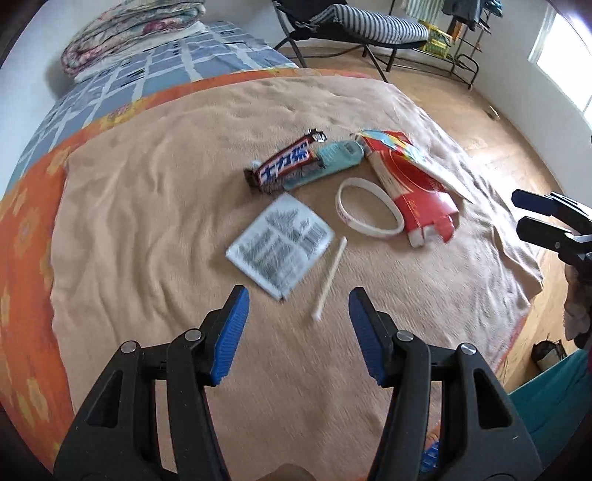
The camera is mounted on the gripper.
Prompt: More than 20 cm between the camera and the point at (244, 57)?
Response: Yes

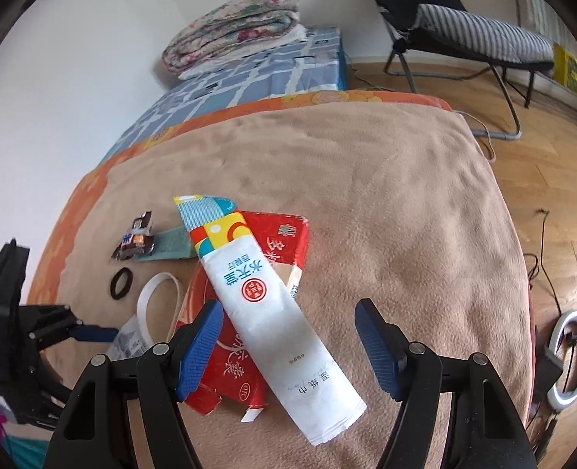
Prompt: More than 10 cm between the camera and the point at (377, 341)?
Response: No

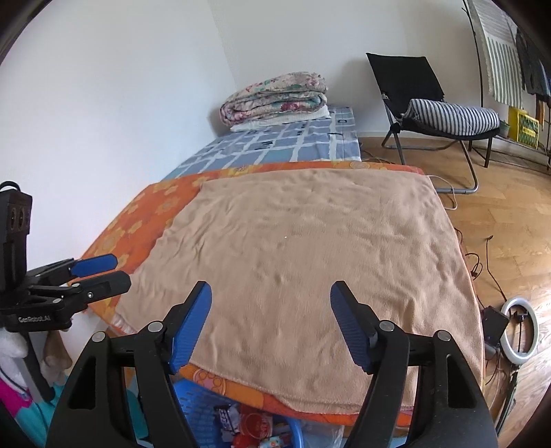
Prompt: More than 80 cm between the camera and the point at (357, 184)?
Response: No

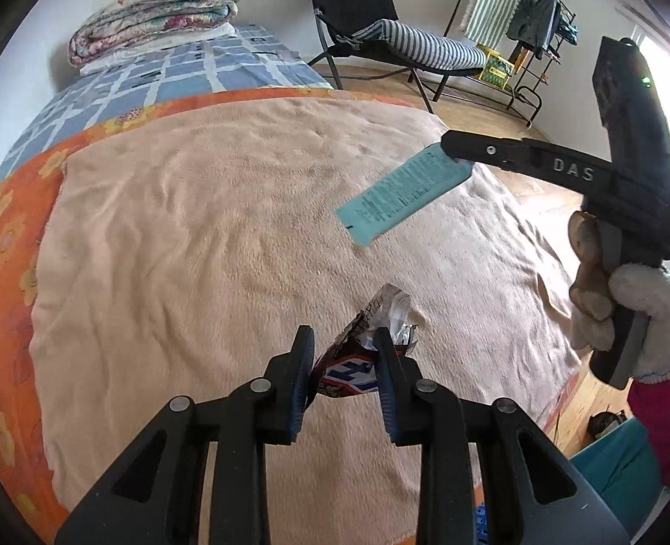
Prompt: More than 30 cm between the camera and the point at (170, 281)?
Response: No

